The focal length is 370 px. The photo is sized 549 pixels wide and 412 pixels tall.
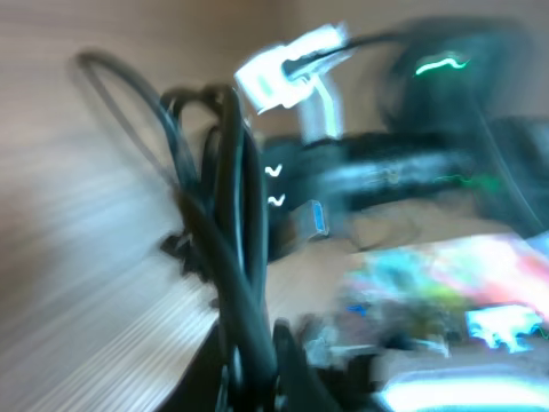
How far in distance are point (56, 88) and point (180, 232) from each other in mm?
194

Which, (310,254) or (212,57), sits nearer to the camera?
(212,57)

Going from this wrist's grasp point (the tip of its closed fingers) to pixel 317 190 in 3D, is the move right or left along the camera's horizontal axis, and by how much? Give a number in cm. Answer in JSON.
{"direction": "right", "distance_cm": 3.5}

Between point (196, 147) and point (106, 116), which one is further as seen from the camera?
point (196, 147)

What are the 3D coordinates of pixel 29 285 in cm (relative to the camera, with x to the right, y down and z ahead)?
(-18.7, 6.1, 27.0)

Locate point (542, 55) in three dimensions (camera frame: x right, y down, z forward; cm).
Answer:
(52.3, -29.4, 75.2)

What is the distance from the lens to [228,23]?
60.2cm

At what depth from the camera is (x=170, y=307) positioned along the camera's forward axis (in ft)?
1.302

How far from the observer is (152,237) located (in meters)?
0.388

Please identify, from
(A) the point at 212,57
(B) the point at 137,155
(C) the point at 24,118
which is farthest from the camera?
(A) the point at 212,57

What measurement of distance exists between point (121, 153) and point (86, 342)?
0.595 feet

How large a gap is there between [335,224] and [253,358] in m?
0.184

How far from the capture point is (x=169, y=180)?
0.424m

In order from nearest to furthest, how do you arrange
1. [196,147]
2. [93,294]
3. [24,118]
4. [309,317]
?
[24,118], [93,294], [196,147], [309,317]

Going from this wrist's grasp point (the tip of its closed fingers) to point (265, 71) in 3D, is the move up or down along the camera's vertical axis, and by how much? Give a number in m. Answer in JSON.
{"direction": "up", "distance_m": 0.123}

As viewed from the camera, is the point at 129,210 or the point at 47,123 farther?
the point at 129,210

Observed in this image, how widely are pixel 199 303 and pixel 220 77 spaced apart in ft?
1.091

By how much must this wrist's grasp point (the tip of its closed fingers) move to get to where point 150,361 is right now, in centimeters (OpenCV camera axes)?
(-11.7, 12.0, 26.6)

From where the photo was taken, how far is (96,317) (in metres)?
0.315

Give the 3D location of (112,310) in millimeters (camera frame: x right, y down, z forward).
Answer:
(-149, 96, 332)

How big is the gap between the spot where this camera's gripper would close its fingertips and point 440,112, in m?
0.206

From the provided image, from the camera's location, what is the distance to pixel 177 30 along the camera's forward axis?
0.481 m

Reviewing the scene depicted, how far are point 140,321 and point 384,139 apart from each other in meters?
0.280

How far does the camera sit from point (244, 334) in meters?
0.073

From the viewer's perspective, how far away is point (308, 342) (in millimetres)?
635

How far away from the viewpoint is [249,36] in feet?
2.190

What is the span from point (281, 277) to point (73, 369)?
0.388m
